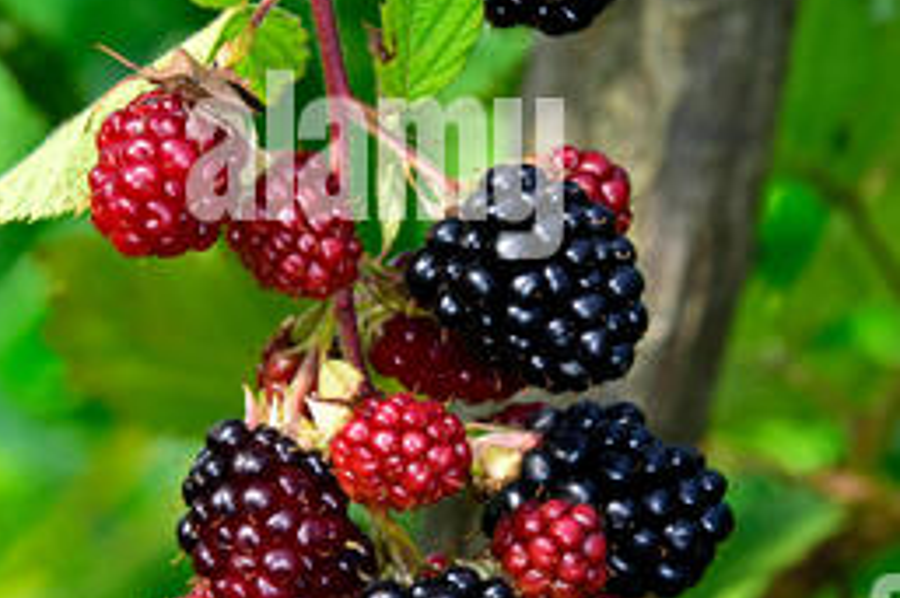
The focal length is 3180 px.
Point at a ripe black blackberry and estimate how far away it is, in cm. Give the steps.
Pixel: (628, 494)
Opposite edges: (534, 428), (712, 554)
Apparent size = sqrt((712 - 534)^2 + (554 - 428)^2) = 218 px
Real size ≈ 2.0 cm
Distance from the camera = focal length * real size / apparent size = 3180 * 2.0 / 218 = 29.2 cm
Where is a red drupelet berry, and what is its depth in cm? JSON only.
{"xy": [271, 529], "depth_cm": 28.8}
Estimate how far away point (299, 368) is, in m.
0.300
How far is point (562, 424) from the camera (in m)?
0.301
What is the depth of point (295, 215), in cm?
29.1
